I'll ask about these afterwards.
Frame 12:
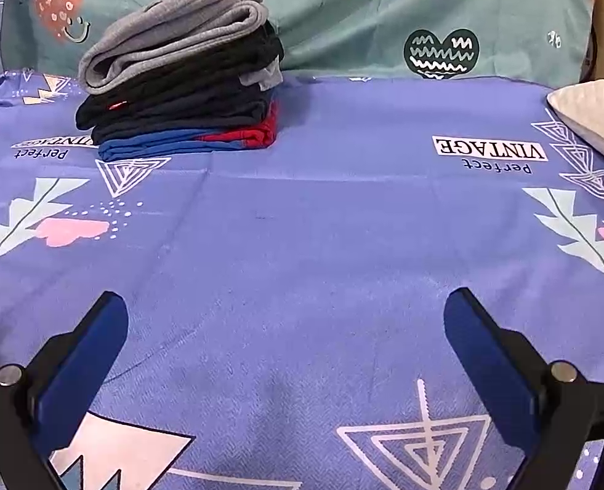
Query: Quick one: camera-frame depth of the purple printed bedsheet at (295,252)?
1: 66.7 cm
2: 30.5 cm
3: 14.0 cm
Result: 2
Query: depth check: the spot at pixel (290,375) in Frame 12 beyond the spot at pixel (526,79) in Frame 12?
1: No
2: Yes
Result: 1
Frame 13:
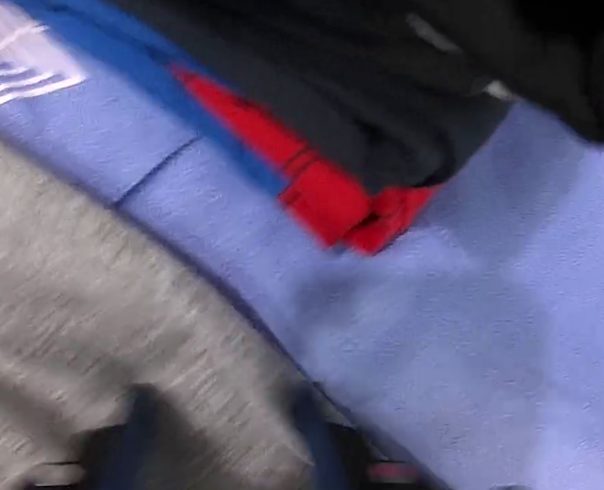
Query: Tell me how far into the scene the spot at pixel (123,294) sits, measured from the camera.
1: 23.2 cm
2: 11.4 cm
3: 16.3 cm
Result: 2
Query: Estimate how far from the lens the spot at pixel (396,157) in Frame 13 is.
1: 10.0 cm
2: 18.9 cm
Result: 1
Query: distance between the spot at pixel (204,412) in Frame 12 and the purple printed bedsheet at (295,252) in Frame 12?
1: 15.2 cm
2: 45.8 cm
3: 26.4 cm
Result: 1
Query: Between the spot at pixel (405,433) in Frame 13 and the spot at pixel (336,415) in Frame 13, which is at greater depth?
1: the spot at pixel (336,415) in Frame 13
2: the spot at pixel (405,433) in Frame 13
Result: 2
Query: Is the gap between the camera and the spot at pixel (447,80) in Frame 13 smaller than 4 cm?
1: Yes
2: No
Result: 2
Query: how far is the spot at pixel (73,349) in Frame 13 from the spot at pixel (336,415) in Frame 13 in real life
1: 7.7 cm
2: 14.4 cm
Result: 1
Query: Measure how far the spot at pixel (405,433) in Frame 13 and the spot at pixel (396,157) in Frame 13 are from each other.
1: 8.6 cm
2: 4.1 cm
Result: 1
